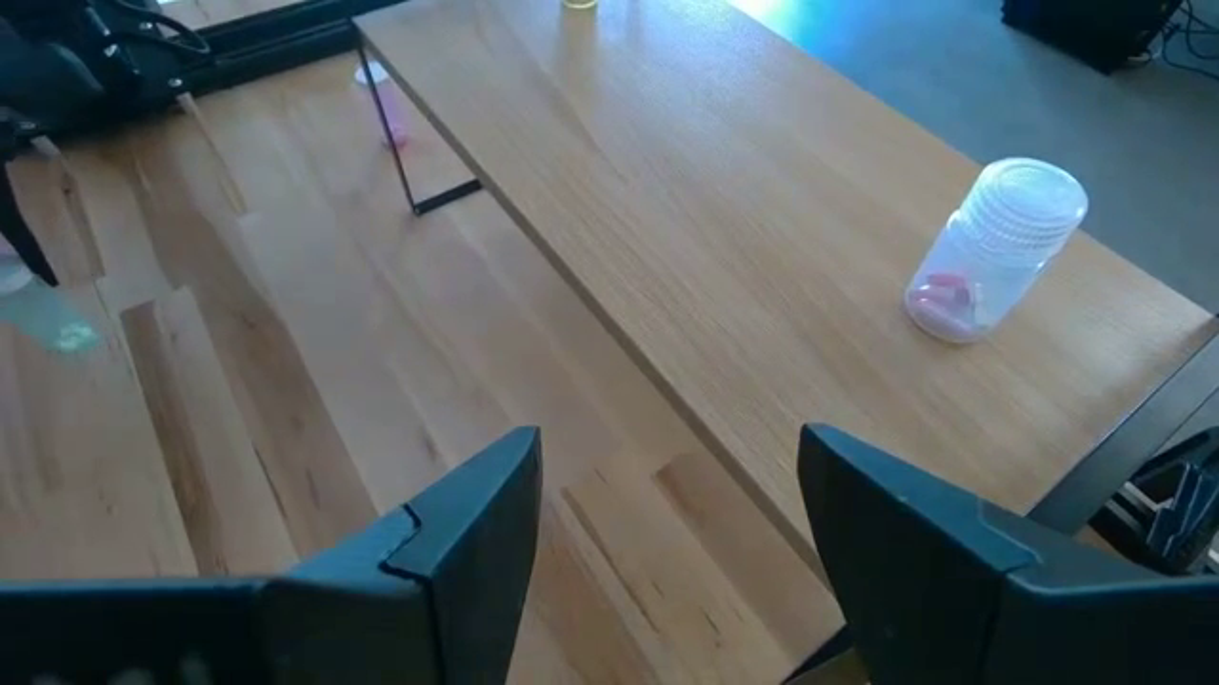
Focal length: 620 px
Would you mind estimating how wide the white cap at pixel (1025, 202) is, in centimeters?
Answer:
~3.2 cm
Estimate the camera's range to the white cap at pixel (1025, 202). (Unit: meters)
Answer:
~0.192 m
